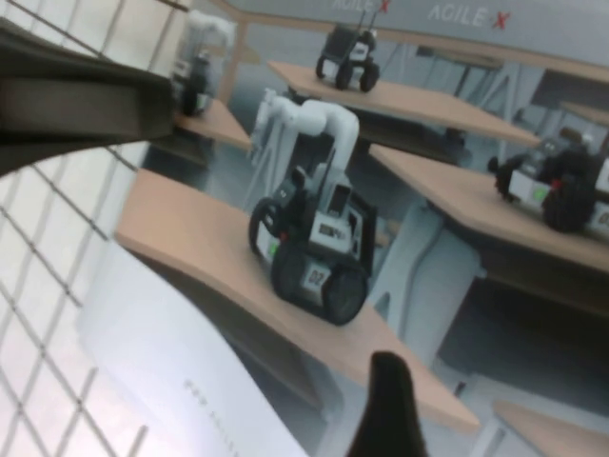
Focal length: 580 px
The spot at pixel (414, 249) or the spot at pixel (271, 116), farther from camera? The spot at pixel (271, 116).
am i right that the spot at pixel (589, 170) is further from camera than the spot at pixel (226, 405)
(Y/N) N.
The spot at pixel (504, 345) and the spot at pixel (146, 63): which of them is farther from the lens? The spot at pixel (146, 63).
Depth to the spot at pixel (450, 270), please. Give it in centimetres. 15.7 cm.
Please compute the straight-line distance between the spot at pixel (271, 116) and the spot at pixel (450, 270). Give it in centimetres. 8.0 cm.
What's the distance between the spot at pixel (146, 63) and the spot at pixel (589, 170) in centimetres? 22.7 cm.
The spot at pixel (414, 249) and the spot at pixel (226, 405): distance in centimetres? 8.4 cm.
